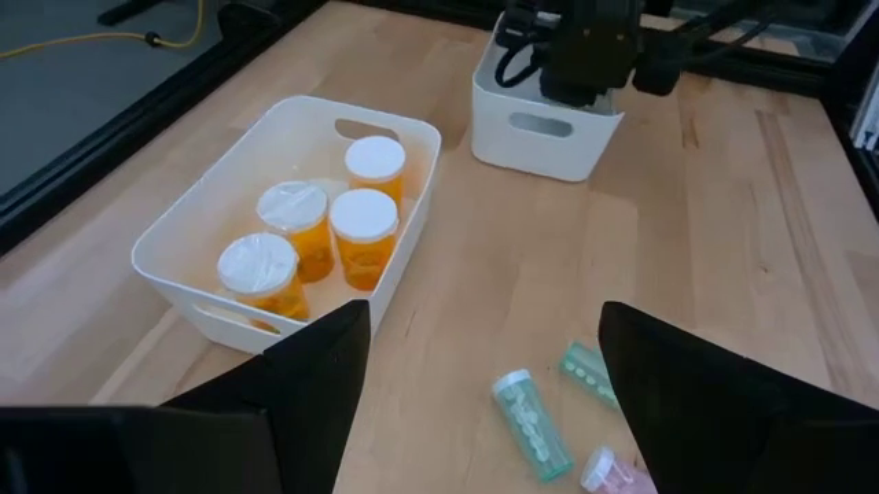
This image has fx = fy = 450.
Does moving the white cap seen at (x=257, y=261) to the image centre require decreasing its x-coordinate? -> no
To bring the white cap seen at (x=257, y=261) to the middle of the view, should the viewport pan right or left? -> left
